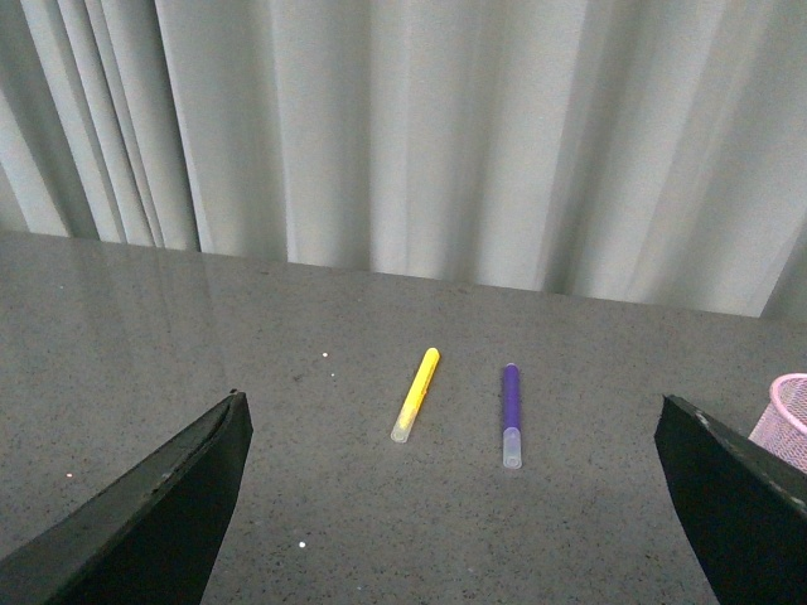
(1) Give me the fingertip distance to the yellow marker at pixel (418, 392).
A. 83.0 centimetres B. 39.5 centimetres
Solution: B
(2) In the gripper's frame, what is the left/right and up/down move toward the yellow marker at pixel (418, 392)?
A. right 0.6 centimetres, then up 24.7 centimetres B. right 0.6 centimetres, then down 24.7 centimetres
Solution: B
